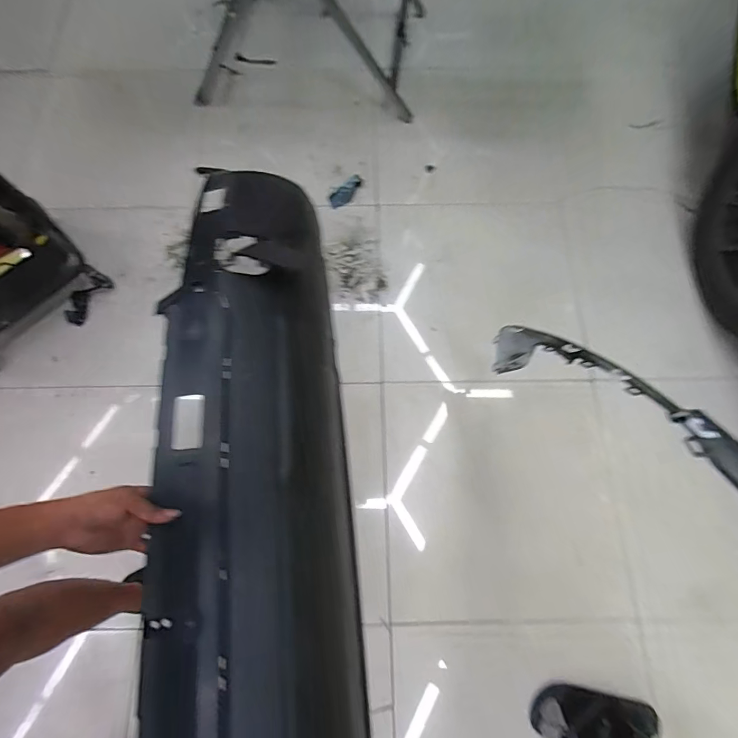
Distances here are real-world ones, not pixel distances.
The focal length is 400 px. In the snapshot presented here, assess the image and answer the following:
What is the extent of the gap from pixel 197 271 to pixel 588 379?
1.011m

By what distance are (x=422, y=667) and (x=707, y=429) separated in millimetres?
869

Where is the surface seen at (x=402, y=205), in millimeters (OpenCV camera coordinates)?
(111, -545, 1337)

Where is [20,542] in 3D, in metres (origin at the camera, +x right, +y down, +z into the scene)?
(-0.377, 0.187, 0.426)

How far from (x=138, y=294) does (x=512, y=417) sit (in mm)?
1217

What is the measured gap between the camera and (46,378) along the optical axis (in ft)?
3.770

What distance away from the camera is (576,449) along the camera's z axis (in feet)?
3.842

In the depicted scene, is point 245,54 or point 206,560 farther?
point 245,54

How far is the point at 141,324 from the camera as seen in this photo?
1233mm

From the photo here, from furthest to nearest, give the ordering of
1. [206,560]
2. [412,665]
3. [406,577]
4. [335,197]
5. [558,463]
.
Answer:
[335,197] > [558,463] > [406,577] > [412,665] > [206,560]

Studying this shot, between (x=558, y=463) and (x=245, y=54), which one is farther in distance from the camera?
(x=245, y=54)

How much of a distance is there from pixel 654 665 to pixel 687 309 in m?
0.970

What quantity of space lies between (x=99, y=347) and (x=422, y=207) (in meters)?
1.114

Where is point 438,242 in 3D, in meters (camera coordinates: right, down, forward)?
(0.220, -0.402, 1.279)

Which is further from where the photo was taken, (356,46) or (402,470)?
(356,46)

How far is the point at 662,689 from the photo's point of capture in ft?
3.240

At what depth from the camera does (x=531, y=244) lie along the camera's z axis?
1.305 metres

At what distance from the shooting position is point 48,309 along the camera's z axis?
4.037 feet

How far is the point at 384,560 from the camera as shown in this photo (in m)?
1.031

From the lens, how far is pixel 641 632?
970 millimetres

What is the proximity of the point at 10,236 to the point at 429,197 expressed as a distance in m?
1.255

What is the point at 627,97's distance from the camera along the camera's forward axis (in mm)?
1484

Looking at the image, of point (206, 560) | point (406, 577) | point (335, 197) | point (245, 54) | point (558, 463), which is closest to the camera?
point (206, 560)
